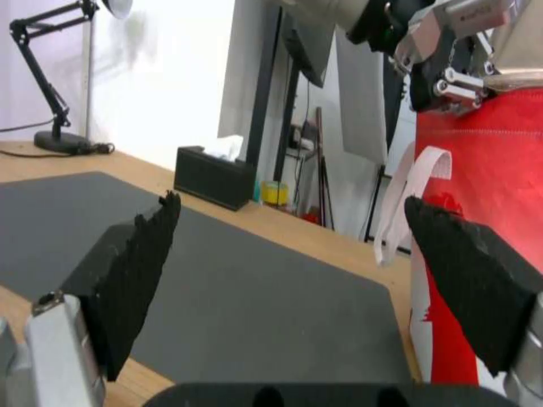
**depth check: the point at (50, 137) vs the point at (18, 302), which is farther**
point at (50, 137)

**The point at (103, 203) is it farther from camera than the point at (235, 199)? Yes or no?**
no

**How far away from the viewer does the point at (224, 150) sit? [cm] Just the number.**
80.7

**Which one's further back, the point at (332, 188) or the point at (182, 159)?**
point at (332, 188)

